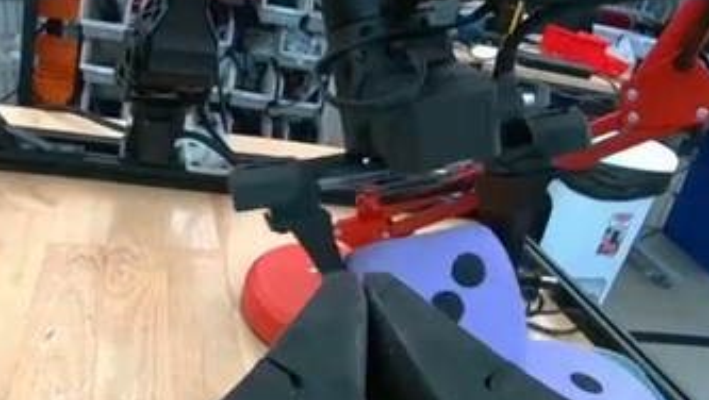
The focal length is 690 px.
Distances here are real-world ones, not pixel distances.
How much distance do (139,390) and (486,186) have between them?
235mm

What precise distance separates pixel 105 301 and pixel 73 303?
0.073ft

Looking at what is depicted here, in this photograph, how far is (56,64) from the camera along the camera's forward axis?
2.327 meters

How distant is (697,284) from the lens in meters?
2.917

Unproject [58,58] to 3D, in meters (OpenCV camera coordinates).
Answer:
(-1.044, -0.499, 2.321)

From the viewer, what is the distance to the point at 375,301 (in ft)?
0.305

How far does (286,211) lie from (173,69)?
1.100ft

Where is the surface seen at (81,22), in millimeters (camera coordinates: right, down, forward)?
(-923, -601, 2231)

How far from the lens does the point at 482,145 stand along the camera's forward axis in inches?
11.77

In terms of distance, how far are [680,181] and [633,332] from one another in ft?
3.831

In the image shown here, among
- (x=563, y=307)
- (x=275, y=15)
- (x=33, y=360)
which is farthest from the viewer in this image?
(x=275, y=15)

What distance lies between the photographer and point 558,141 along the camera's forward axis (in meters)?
0.349

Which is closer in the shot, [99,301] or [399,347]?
[399,347]

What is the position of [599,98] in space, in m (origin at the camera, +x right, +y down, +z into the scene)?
(0.841, -0.352, 2.460)

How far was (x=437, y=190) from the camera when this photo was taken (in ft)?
1.600

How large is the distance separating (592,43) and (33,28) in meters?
2.015

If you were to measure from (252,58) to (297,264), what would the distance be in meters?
1.806

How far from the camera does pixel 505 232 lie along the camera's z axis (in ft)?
1.222

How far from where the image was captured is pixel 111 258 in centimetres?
52.8

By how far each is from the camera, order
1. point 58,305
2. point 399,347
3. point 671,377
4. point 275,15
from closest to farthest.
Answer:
1. point 399,347
2. point 58,305
3. point 671,377
4. point 275,15

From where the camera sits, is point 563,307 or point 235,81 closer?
point 563,307

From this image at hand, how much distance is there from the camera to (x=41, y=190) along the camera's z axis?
601mm

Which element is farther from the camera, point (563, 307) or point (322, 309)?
point (563, 307)
